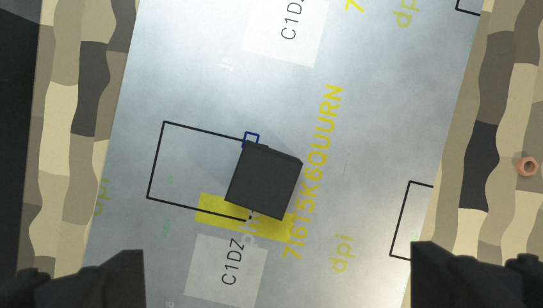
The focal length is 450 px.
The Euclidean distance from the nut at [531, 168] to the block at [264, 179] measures 8 inches.
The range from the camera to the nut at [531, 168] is 13 inches.
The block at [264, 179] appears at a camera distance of 12 inches.
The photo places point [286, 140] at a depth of 13 inches.
